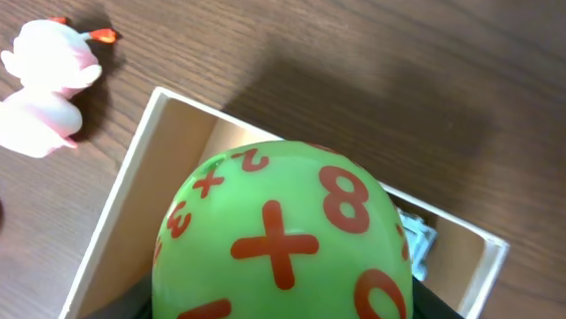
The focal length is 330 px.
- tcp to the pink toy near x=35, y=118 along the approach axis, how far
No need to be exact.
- 6 in
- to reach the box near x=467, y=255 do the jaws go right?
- yep
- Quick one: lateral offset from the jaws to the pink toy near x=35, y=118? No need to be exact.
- left by 7 in
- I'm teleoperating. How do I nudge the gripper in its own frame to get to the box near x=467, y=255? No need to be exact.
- right by 4 in, down by 2 in, forward by 2 in
